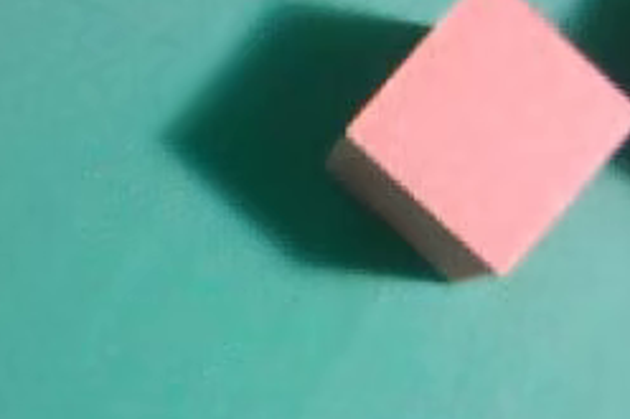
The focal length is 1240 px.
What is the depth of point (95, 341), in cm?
19.8
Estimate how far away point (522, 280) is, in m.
0.204
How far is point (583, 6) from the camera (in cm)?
20.5
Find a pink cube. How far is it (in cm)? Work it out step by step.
Position in the image: (494, 120)
Edge pixels: (401, 64), (565, 209)
Span in the image = sqrt((565 - 401)^2 + (209 - 64)^2) = 219 px
True span: about 3.0 cm
Distance from the camera = focal length * true span / span in the image = 1240 * 3.0 / 219 = 17.0 cm
